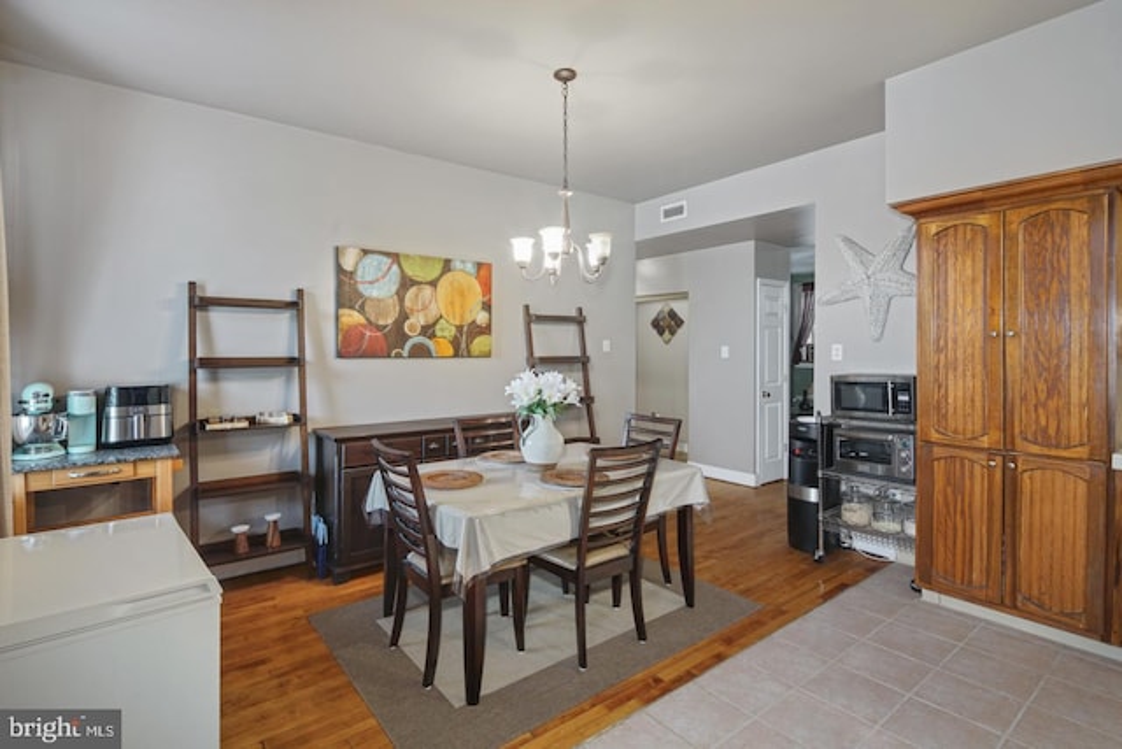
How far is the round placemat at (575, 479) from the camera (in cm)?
267.2
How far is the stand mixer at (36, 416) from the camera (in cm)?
270.3
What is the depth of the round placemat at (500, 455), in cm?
309.8
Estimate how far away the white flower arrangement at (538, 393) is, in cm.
273.8
